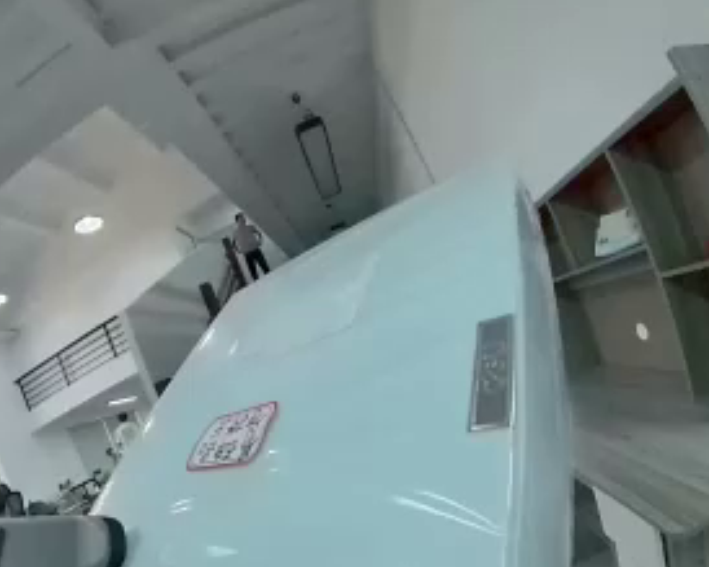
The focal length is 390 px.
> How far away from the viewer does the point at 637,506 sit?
429 millimeters or so.
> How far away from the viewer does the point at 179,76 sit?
2139 millimeters or so.
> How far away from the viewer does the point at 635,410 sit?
743 millimeters or so.
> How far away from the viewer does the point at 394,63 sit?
2214 millimeters or so.
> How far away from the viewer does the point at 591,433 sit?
732 millimeters or so.
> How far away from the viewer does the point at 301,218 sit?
4559 millimeters or so.
